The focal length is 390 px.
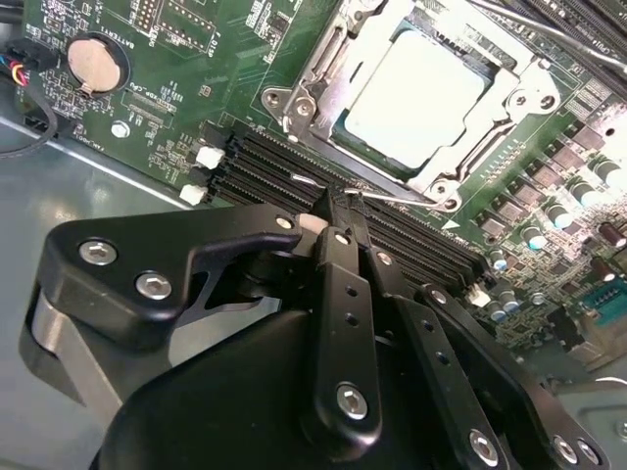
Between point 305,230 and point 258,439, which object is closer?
point 258,439

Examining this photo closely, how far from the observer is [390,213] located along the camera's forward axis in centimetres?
18.4

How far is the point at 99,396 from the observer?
6.4 centimetres

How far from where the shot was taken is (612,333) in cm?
20.1

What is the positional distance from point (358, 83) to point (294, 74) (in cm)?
2.6

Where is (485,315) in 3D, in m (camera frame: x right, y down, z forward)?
(0.101, 0.048, 0.225)

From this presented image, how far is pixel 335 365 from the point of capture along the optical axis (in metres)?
0.068

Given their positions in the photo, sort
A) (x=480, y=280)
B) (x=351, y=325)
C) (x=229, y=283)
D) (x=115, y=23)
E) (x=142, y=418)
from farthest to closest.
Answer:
(x=480, y=280), (x=115, y=23), (x=229, y=283), (x=351, y=325), (x=142, y=418)

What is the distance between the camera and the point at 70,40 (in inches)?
5.81

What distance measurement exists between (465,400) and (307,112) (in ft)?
0.388

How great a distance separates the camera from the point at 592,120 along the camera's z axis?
0.510 ft

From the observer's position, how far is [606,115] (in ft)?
0.504

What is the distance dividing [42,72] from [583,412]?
11.03 inches

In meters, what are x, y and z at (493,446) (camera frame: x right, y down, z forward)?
(0.031, 0.037, 0.066)

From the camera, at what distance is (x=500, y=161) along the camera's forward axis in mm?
168

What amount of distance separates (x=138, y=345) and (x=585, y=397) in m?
0.207

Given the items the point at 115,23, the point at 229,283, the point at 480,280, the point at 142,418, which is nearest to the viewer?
the point at 142,418

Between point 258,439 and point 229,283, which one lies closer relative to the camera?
point 258,439

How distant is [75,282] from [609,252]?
228 millimetres

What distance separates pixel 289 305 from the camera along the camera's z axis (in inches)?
4.32

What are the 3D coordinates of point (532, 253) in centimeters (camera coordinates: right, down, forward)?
(11.2, 1.0, 19.6)

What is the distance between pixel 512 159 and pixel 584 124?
0.028 metres

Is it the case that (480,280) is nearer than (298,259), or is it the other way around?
(298,259)
